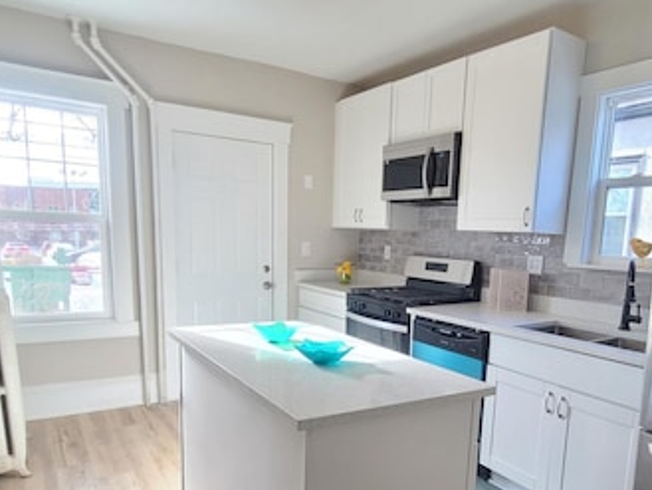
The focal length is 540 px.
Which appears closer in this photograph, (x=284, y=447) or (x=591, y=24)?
(x=284, y=447)

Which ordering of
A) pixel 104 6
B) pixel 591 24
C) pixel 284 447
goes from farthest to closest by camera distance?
pixel 104 6 → pixel 591 24 → pixel 284 447

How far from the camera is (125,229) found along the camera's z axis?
3.94m

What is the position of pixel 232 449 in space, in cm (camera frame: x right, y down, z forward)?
(-31, 70, 179)

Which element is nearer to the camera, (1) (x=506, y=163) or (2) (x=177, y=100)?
(1) (x=506, y=163)

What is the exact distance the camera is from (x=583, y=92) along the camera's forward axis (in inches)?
115

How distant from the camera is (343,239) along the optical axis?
4.83 meters

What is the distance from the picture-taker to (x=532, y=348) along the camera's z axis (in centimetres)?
240

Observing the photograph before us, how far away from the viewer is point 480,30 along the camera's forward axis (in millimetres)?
3426

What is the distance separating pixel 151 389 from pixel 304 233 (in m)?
1.72

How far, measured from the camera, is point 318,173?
15.3 feet

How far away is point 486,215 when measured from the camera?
312 cm

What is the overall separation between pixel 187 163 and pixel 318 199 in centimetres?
110

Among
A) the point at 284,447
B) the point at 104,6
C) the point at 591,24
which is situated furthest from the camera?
the point at 104,6

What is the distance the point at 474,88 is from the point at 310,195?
5.85 ft

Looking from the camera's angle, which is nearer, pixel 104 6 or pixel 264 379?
pixel 264 379

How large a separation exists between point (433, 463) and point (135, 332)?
3.00 metres

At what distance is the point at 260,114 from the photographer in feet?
14.4

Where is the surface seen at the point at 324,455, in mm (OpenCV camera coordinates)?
(-3, 537, 1312)

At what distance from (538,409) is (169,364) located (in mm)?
2743

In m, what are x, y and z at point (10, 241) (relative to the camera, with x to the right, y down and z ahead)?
(-1.94, 0.02, 3.66)

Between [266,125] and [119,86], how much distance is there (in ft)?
3.35

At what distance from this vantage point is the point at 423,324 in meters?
3.04
